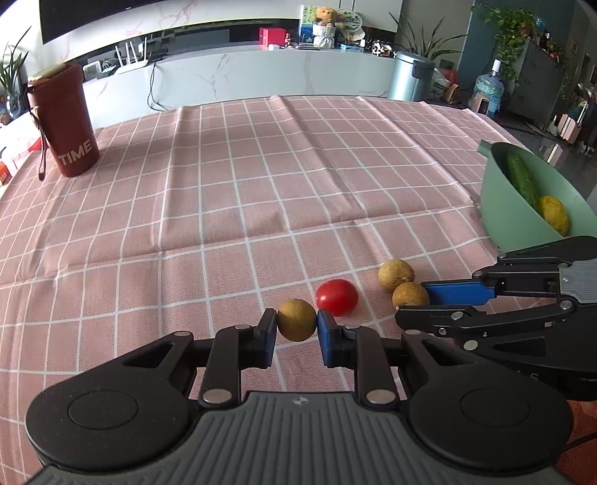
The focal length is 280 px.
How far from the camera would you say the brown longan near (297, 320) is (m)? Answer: Close to 0.135 m.
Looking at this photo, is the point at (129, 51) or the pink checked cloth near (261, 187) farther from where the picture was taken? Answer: The point at (129, 51) lies farther out.
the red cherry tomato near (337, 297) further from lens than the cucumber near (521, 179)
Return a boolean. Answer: False
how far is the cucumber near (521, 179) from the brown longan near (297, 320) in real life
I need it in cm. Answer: About 31.2 cm.
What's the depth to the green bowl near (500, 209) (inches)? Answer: It's about 8.6 in away.
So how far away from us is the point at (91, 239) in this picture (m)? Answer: Maybe 0.221 m.
